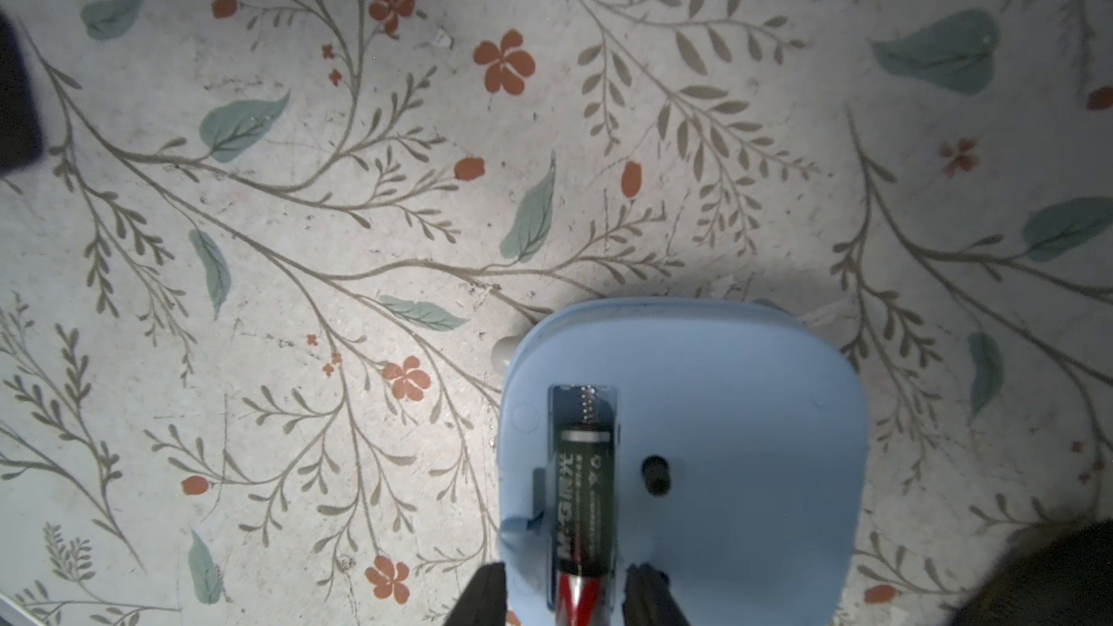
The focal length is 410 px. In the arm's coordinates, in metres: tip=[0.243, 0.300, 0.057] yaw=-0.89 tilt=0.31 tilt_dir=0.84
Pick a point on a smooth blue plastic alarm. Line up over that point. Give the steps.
Smooth blue plastic alarm: pixel (730, 500)
Where the gripper would land: (572, 580)
Error right in the picture ≈ 0.038 m
Error up in the picture ≈ 0.017 m
Picture right, in the arm's axes = (cos(yaw), sin(yaw)) = (cos(-0.89), sin(-0.89)) = (0.629, -0.777)
Picture up, in the arm's axes = (-sin(yaw), cos(yaw)) = (0.777, 0.629)
Move = error right * picture right + error up * picture up = 0.038 * (0.629, -0.777) + 0.017 * (0.777, 0.629) = (0.037, -0.019) m
Target = tip + move = (0.243, 0.300) + (0.037, -0.019) = (0.280, 0.281) m
Length of the move = sqrt(0.037^2 + (-0.019)^2) = 0.042 m
Lined up to begin with (within 0.02 m)? 0.042 >= 0.02, so no
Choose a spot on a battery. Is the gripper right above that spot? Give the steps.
Battery: pixel (583, 500)
Where the gripper would land: (572, 580)
Error right in the picture ≈ 0.002 m
Error up in the picture ≈ 0.017 m
Picture right, in the arm's axes = (cos(yaw), sin(yaw)) = (cos(-0.89), sin(-0.89)) = (0.629, -0.777)
Picture up, in the arm's axes = (-sin(yaw), cos(yaw)) = (0.777, 0.629)
Move = error right * picture right + error up * picture up = 0.002 * (0.629, -0.777) + 0.017 * (0.777, 0.629) = (0.014, 0.009) m
Target = tip + move = (0.243, 0.300) + (0.014, 0.009) = (0.257, 0.309) m
Length of the move = sqrt(0.014^2 + 0.009^2) = 0.017 m
Lined up (within 0.02 m)? 0.017 < 0.02, so yes
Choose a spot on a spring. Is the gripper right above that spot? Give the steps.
Spring: pixel (587, 403)
Where the gripper would land: (572, 580)
Error right in the picture ≈ 0.004 m
Error up in the picture ≈ 0.038 m
Picture right, in the arm's axes = (cos(yaw), sin(yaw)) = (cos(-0.89), sin(-0.89)) = (0.629, -0.777)
Picture up, in the arm's axes = (-sin(yaw), cos(yaw)) = (0.777, 0.629)
Move = error right * picture right + error up * picture up = 0.004 * (0.629, -0.777) + 0.038 * (0.777, 0.629) = (0.032, 0.021) m
Target = tip + move = (0.243, 0.300) + (0.032, 0.021) = (0.275, 0.321) m
Length of the move = sqrt(0.032^2 + 0.021^2) = 0.038 m
Lined up (within 0.02 m)? 0.038 >= 0.02, so no
